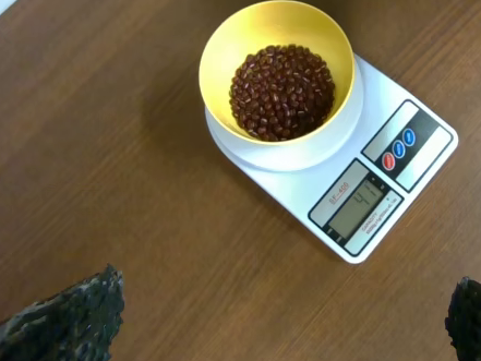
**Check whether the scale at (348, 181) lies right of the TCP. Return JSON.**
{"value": true}

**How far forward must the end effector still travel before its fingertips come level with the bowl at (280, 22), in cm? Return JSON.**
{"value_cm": 25.1}

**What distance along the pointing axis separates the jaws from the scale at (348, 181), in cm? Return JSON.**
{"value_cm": 20.4}

